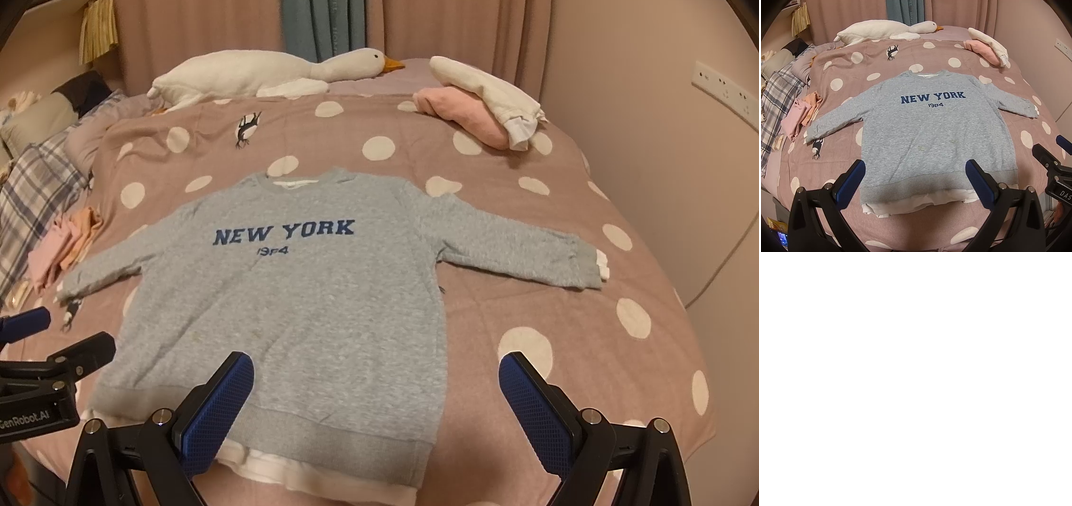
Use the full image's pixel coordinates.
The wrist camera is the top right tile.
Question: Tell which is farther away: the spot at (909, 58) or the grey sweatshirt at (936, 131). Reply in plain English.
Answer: The spot at (909, 58) is the more distant one.

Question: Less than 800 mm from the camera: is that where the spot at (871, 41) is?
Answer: yes

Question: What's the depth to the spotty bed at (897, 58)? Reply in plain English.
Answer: I'd say 529 mm.

